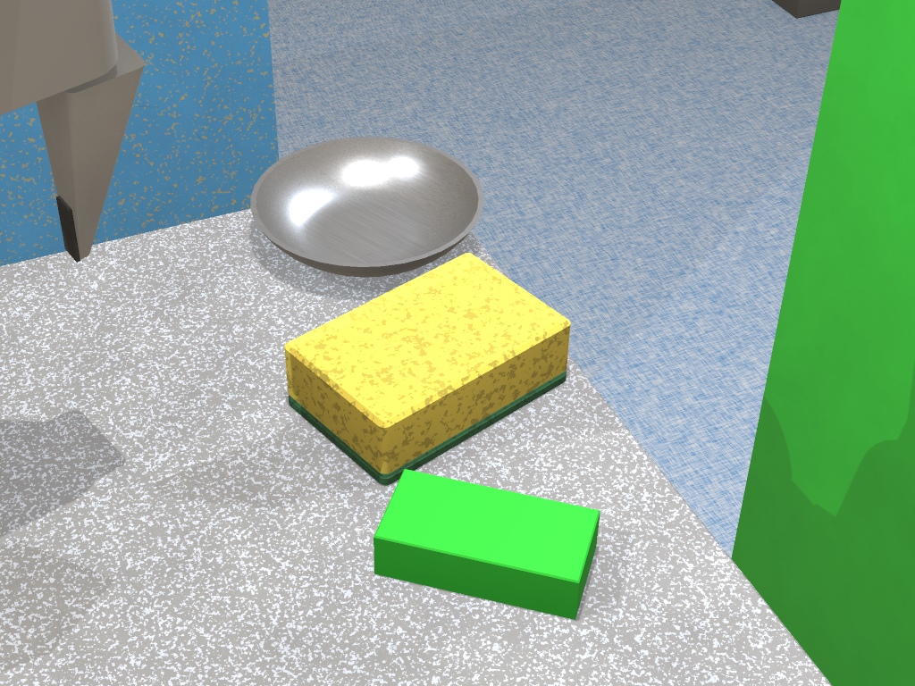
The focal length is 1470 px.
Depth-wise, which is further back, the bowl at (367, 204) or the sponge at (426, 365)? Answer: The more distant is the bowl.
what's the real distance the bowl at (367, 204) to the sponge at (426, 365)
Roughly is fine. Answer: Around 7 inches.
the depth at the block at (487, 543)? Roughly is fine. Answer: Approximately 23 inches.
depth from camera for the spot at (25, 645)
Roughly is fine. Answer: The camera is 23 inches from the spot at (25, 645).
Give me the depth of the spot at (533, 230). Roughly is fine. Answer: It's 91 inches away.
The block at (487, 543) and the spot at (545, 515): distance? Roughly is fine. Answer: My estimate is 1 inch.
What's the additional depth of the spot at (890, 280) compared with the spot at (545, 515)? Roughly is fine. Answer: I'd say 14 inches.
